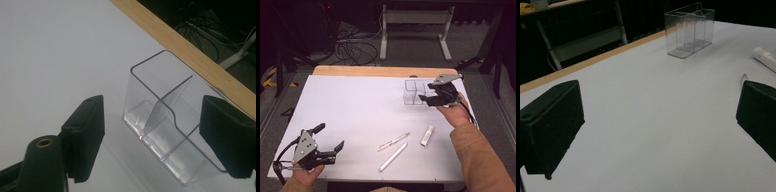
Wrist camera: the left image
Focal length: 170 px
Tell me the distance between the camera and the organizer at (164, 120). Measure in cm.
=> Roughly 17 cm
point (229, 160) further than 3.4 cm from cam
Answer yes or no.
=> Yes
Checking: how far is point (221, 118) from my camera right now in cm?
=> Roughly 9 cm
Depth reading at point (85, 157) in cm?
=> Roughly 7 cm
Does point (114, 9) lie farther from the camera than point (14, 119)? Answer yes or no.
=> Yes
